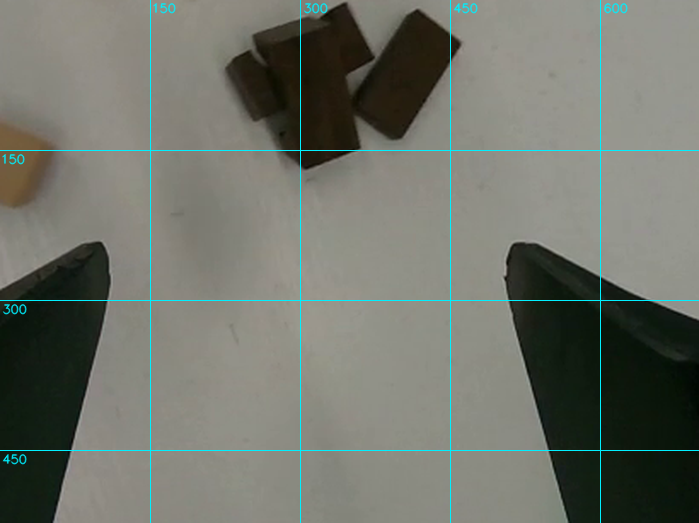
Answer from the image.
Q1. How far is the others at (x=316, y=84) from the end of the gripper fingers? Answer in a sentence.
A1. The separation between the fingertips and the others at (x=316, y=84) measures 5.9 inches.

